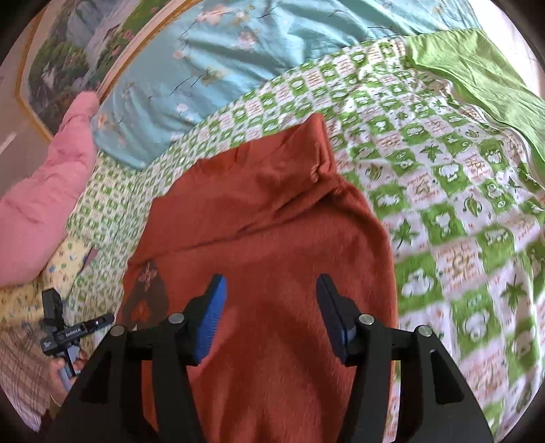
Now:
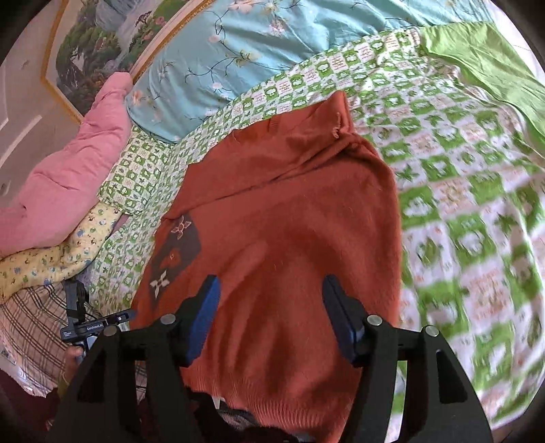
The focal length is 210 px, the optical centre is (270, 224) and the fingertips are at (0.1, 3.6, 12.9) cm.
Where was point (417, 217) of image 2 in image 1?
[416, 296]
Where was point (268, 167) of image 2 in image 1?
[237, 213]
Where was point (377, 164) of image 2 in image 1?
[367, 221]
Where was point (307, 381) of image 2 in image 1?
out of view
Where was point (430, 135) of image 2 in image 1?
[429, 174]
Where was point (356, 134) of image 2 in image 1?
[338, 175]
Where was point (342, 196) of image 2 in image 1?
[326, 263]
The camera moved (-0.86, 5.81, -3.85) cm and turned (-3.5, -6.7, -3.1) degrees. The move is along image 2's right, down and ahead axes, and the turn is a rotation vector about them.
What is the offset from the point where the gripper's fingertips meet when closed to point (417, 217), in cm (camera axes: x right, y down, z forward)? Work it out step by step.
Match in image 1: (416, 296)
Lens distortion: too large to triangulate
Estimated depth ≈ 15.0 cm
Right of the camera ≈ 12.8 cm
Down from the camera ≈ -0.7 cm
From the fingertips = (right, down, depth) - fingertips = (12.8, -0.7, 15.0) - (0.1, 3.6, 12.9) = (12.7, -4.3, 2.1) cm
Between the fingers? no
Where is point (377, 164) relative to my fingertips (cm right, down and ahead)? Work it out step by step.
Match in image 1: (367, 221)
Lens distortion: too large to triangulate
Estimated depth ≈ 20.1 cm
Right of the camera ≈ 11.7 cm
Down from the camera ≈ -6.6 cm
From the fingertips = (right, down, depth) - fingertips = (11.7, -6.6, 20.1) - (0.1, 3.6, 12.9) = (11.6, -10.2, 7.2) cm
Between the fingers? no
